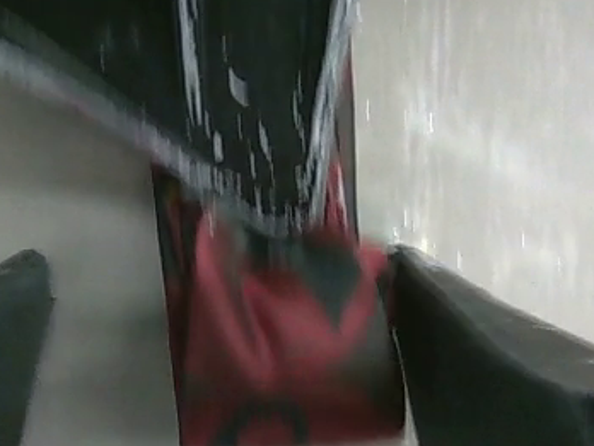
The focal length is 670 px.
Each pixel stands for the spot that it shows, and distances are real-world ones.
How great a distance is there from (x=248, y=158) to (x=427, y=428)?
58 mm

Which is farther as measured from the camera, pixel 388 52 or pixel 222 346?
pixel 388 52

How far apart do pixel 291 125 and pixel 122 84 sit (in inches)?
1.15

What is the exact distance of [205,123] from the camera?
0.107 meters

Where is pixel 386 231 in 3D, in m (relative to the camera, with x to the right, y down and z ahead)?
(0.020, 0.002, 0.156)

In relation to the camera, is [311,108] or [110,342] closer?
[311,108]

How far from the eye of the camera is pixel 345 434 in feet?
0.399

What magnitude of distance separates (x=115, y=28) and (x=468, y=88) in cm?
9.0

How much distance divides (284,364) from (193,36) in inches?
2.27

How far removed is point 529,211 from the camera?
0.159m

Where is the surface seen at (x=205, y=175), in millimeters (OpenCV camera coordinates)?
(-16, -8, 113)

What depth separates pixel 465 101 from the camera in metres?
0.156

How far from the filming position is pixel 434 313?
0.389 feet

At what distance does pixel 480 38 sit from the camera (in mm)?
155

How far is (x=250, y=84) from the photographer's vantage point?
0.105 m

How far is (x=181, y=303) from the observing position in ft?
0.404

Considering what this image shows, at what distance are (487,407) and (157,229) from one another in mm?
71

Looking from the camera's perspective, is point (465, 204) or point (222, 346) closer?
point (222, 346)

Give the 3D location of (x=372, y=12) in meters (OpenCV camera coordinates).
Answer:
(0.017, -0.048, 0.152)

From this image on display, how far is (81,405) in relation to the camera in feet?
0.494

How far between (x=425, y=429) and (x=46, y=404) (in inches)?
3.30
